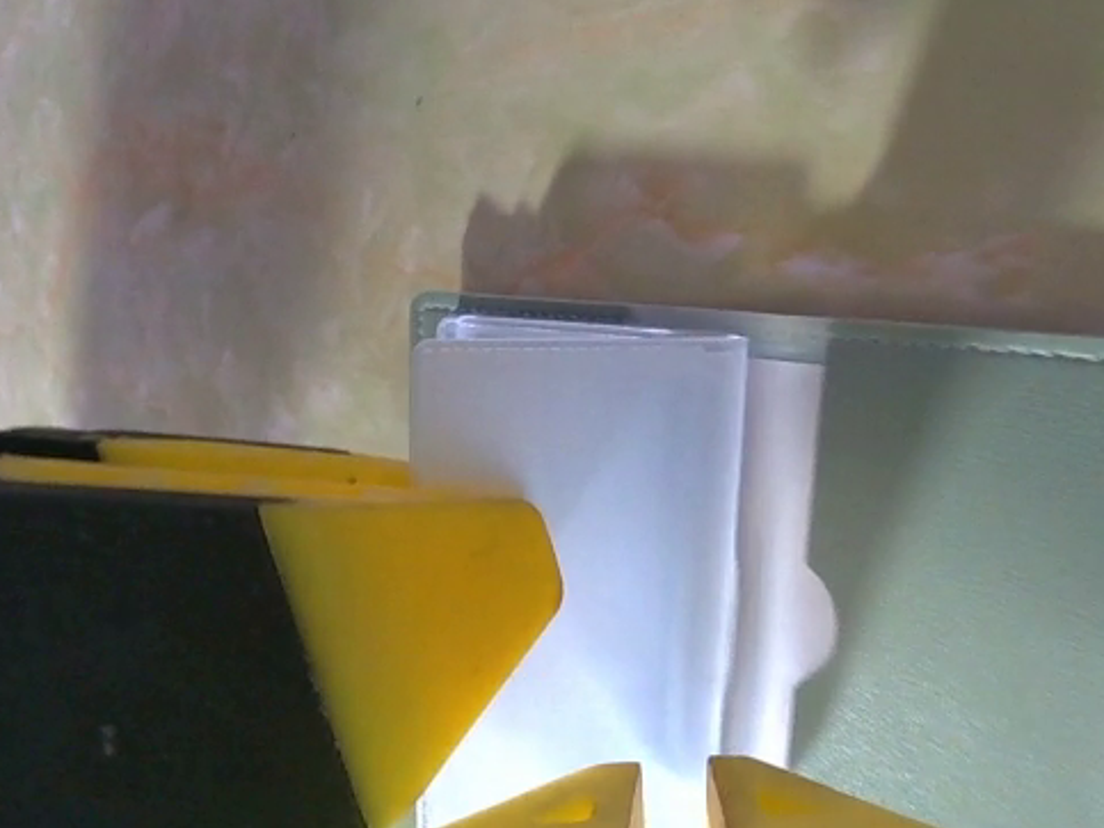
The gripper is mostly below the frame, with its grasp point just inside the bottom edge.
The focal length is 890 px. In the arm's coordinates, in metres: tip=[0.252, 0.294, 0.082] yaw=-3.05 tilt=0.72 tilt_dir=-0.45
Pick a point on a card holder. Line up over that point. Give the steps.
Card holder: at (1018, 591)
Spot straight below the gripper: (906, 651)
Error right in the image ≈ 0.016 m
Error up in the image ≈ 0.012 m
Image right, in the arm's axes = (cos(yaw), sin(yaw)) = (cos(-3.05), sin(-3.05)) = (-0.996, -0.091)
Image up, in the arm's axes = (-sin(yaw), cos(yaw)) = (0.091, -0.996)
Move = error right * image right + error up * image up = 0.016 * (-0.996, -0.091) + 0.012 * (0.091, -0.996) = (-0.015, -0.013) m
Target = tip + move = (0.252, 0.294) + (-0.015, -0.013) = (0.237, 0.281) m
Length of the move = sqrt((-0.015)^2 + (-0.013)^2) = 0.01985 m
Lined up before the move (within 0.02 m)? 0.01985 < 0.02, so yes
